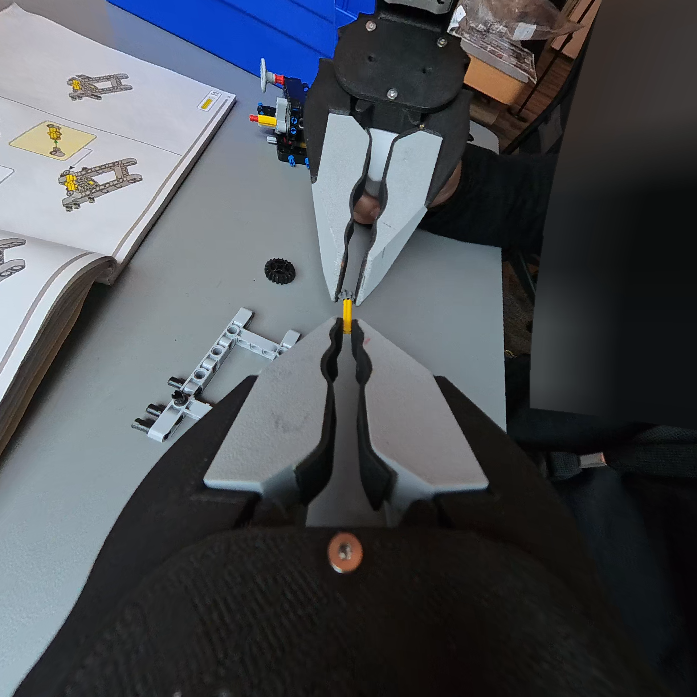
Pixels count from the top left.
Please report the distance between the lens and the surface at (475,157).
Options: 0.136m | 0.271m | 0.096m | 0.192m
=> 0.271m
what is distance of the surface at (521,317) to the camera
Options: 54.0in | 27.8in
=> 54.0in
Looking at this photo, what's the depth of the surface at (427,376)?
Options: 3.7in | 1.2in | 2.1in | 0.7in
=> 3.7in
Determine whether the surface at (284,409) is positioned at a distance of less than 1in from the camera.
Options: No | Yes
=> No
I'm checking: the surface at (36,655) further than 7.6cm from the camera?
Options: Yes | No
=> Yes
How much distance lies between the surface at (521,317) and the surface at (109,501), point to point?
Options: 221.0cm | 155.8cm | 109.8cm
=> 155.8cm
